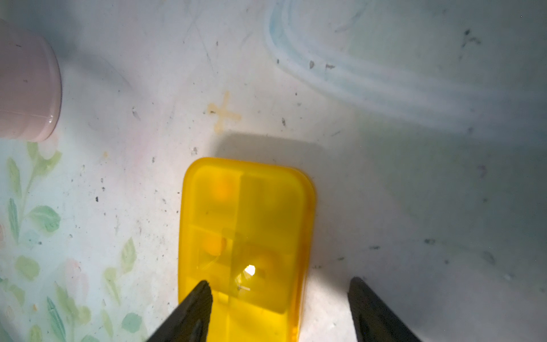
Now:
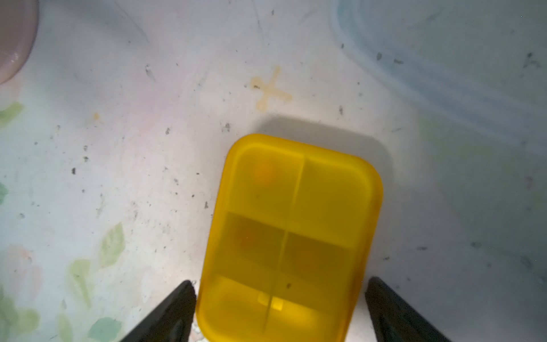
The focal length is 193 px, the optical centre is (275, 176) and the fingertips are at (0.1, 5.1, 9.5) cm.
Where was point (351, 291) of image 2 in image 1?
[297, 290]
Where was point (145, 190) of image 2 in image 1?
[144, 210]
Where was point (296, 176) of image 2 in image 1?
[238, 192]
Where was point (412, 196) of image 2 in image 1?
[358, 196]
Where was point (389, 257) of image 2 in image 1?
[344, 257]
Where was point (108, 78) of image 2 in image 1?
[109, 122]
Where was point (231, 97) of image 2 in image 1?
[194, 124]
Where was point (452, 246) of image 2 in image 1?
[405, 244]
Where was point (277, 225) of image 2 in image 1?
[228, 235]
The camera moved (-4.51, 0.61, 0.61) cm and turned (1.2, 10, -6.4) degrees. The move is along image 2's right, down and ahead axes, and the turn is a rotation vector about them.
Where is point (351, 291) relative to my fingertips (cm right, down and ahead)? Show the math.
Same point in image 1: (297, 290)
Lens distortion: small
Without the rotation = (297, 290) rotated by (-1.2, -10, 6.4) degrees = (250, 296)
Shift in x = 250 − 351 = -101 px
Pixels from centre = 250 − 275 = -25 px
Depth = (focal length × move right − pixels from centre × move ahead) ÷ shift = (193 × (-4.51) − (-25) × 0.61) ÷ (-101) = (-870.43 − (-15.25)) ÷ (-101) = -855.18 ÷ (-101) = 8.5 cm
Right of the camera ≈ 3.3 cm
Down from the camera ≈ 4.7 cm
Offset = (right, down, depth) − fingertips = (3.3, 4.7, 8.5) − (0.1, 5.1, 9.5) = (3.2, -0.4, -1.0) cm
Between the fingers? maybe
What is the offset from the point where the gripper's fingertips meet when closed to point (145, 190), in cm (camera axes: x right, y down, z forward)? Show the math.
Same point in image 1: (144, 210)
Lens distortion: small
Without the rotation = (144, 210) rotated by (-1.2, -10, 6.4) degrees = (83, 201)
Shift in x = 83 − 145 = -62 px
Pixels from centre = 83 − 275 = -192 px
Depth = (focal length × move right − pixels from centre × move ahead) ÷ shift = (193 × (-4.51) − (-192) × 0.61) ÷ (-62) = (-870.43 − (-117.12)) ÷ (-62) = -753.31 ÷ (-62) = 12.2 cm
Right of the camera = (x − centre x) × depth ÷ focal length = (145 − 275) × 12.2 ÷ 193 = -8.2 cm
Down from the camera = (y − centre y) × depth ÷ focal length = (190 − 176) × 12.2 ÷ 193 = 0.9 cm
Offset = (right, down, depth) − fingertips = (-8.2, 0.9, 12.2) − (0.1, 5.1, 9.5) = (-8.3, -4.2, 2.7) cm
Between the fingers? no
